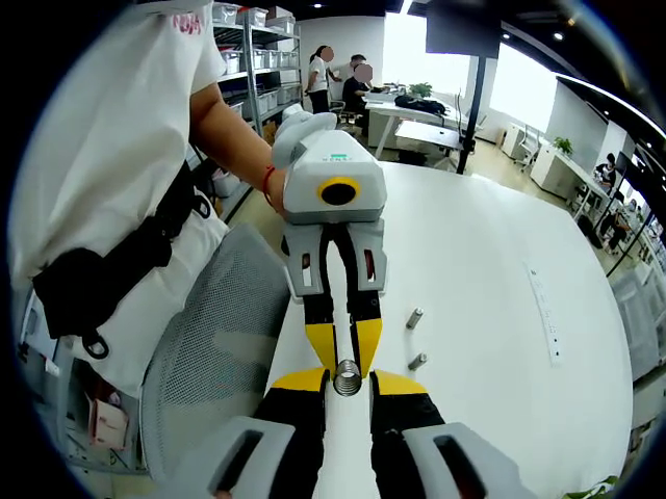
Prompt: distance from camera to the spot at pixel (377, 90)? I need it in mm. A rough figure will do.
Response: 2174 mm

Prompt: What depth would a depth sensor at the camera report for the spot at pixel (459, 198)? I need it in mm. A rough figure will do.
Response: 629 mm

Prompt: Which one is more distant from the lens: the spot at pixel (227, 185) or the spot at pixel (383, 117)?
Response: the spot at pixel (383, 117)

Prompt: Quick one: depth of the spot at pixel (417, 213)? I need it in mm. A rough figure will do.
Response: 566 mm

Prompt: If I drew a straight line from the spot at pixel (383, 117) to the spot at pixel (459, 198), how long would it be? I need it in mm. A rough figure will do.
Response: 2205 mm

